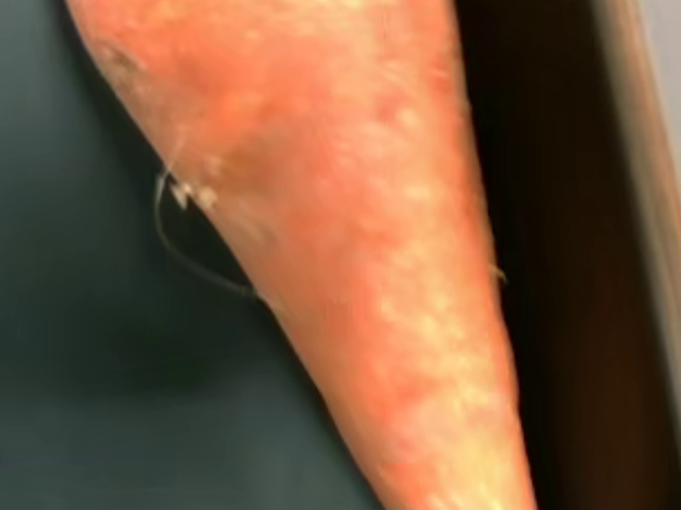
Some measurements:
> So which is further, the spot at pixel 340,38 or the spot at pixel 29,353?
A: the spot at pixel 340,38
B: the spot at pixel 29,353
B
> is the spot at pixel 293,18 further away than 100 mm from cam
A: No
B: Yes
A
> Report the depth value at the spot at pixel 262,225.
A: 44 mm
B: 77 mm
B
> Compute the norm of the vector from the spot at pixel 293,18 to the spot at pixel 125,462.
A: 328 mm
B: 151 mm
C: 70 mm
C
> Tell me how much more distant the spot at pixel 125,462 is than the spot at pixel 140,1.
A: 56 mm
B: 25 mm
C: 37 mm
C
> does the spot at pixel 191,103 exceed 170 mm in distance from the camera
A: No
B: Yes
A
